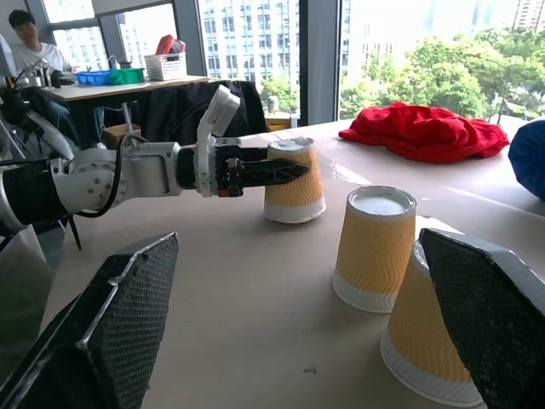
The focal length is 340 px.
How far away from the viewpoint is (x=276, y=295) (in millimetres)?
297

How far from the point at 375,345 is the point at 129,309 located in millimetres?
217

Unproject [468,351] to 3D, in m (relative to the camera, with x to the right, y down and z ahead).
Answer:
(0.047, 0.034, 0.079)

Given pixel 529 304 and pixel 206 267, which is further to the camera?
pixel 206 267

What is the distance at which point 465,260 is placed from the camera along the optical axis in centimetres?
8.0

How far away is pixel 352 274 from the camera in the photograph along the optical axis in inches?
10.76

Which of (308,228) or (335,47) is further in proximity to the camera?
(335,47)

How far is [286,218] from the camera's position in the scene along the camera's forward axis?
38.1cm

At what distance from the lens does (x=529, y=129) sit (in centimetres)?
38.2

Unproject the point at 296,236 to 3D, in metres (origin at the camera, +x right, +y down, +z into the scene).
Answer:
(0.033, 0.034, 0.377)

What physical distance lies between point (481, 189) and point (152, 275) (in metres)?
0.49

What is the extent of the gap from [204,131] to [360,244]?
7.76 inches

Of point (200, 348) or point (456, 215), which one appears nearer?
point (200, 348)

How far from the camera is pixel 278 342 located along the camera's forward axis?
0.25 m

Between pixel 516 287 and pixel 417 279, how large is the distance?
0.489 ft

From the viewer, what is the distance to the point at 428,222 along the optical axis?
0.39m

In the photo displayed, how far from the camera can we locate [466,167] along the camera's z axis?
0.53 metres

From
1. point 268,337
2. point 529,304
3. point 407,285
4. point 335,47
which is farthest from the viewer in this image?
point 335,47

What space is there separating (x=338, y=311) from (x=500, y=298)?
0.714 ft

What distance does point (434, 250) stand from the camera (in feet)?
0.31

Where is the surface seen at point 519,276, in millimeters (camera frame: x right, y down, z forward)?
(50, 14, 67)

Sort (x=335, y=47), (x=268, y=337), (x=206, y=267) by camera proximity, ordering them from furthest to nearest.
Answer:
(x=335, y=47)
(x=206, y=267)
(x=268, y=337)

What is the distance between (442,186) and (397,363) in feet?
1.06
